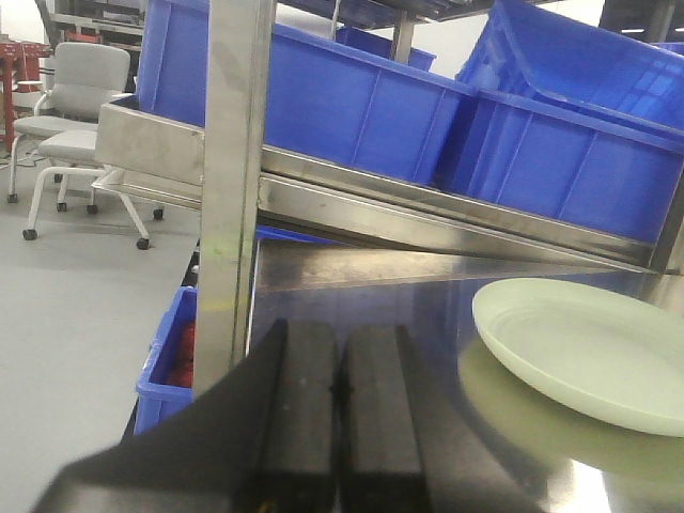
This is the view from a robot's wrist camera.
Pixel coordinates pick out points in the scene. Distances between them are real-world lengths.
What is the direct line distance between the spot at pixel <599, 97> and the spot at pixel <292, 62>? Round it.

About 54 centimeters apart.

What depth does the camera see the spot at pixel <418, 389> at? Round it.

Looks like 9 centimeters.

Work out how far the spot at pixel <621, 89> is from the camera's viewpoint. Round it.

Depth: 90 centimeters.

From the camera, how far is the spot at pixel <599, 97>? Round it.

Close to 91 centimeters.

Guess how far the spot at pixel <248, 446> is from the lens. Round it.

The spot at pixel <248, 446> sits about 7 centimeters away.

